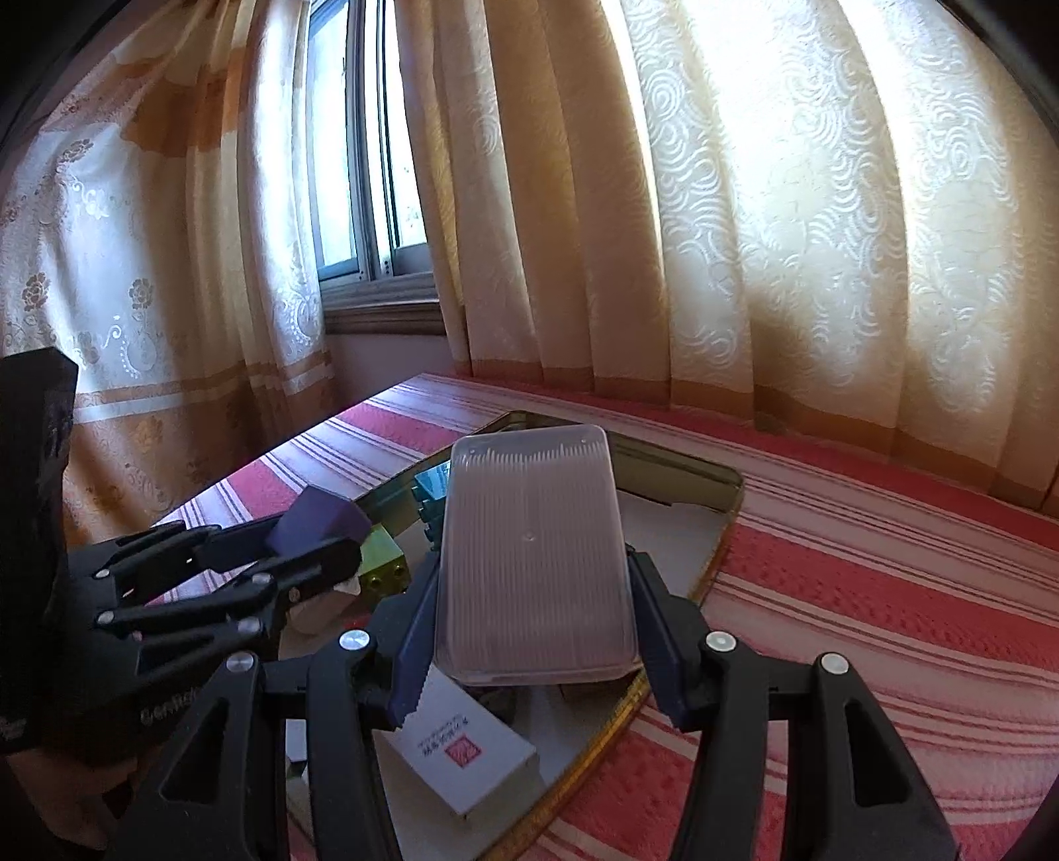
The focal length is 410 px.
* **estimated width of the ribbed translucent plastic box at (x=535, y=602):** 5 centimeters
